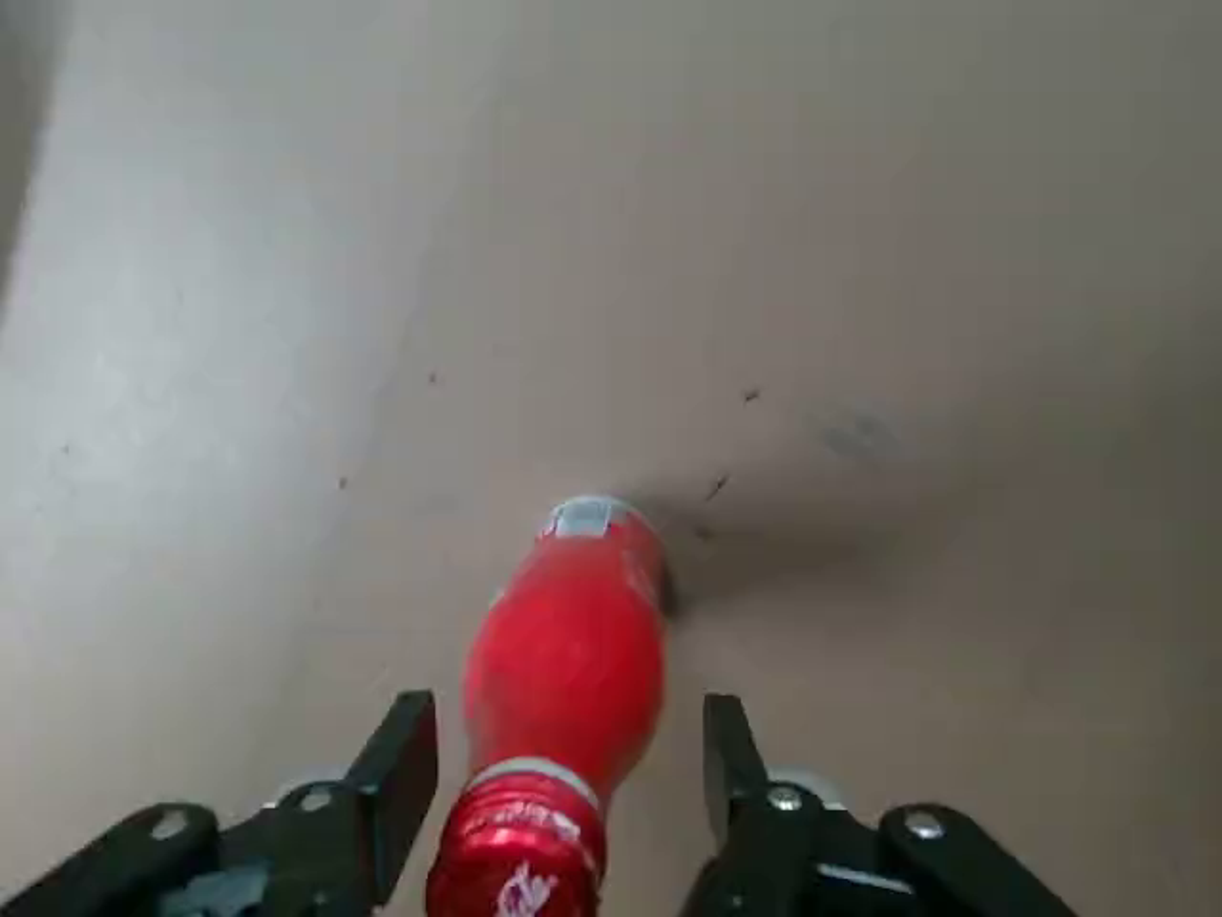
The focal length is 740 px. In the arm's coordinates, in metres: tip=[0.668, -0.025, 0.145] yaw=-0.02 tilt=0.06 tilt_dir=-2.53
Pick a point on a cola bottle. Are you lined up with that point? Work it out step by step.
Cola bottle: pixel (568, 652)
Spot straight below the gripper: (573, 720)
Offset right in the picture ~ -0.002 m
Offset up in the picture ~ 0.011 m
Picture right, in the arm's axes = (cos(yaw), sin(yaw)) = (cos(-0.02), sin(-0.02)) = (1.000, -0.020)
Picture up, in the arm's axes = (-sin(yaw), cos(yaw)) = (0.020, 1.000)
Move = offset right * picture right + offset up * picture up = -0.002 * (1.000, -0.020) + 0.011 * (0.020, 1.000) = (-0.002, 0.011) m
Target = tip + move = (0.668, -0.025) + (-0.002, 0.011) = (0.666, -0.014) m
Length of the move = sqrt((-0.002)**2 + 0.011**2) = 0.011 m
Lined up (within 0.02 m)? 0.011 < 0.02, so yes
